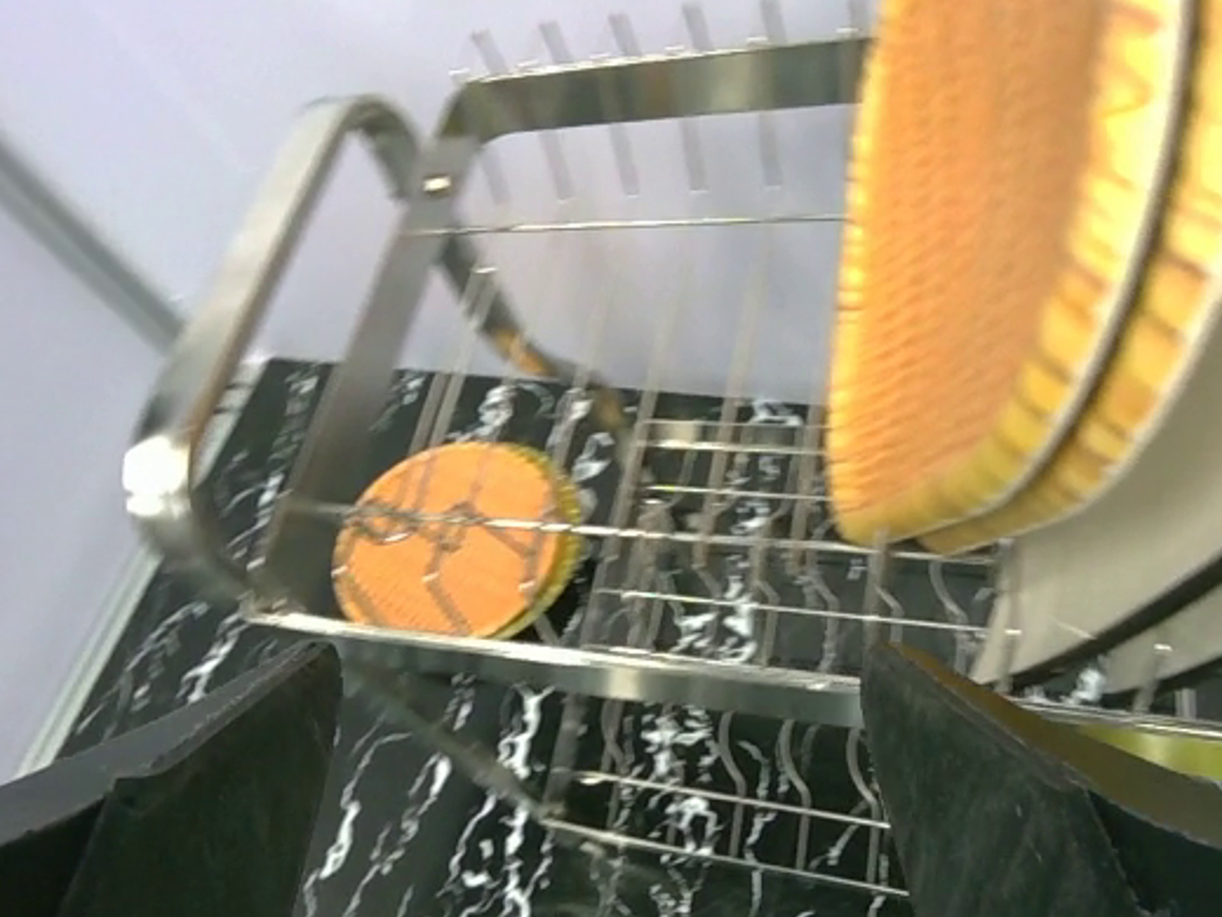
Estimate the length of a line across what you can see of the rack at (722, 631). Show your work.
True span ≈ 34.8 cm
Edge pixels: (477, 779), (718, 49)
Span in the image = √((718 - 477)² + (779 - 49)²) = 769 px
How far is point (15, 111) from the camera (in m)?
0.67
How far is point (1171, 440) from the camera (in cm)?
17.0
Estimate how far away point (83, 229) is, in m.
0.77
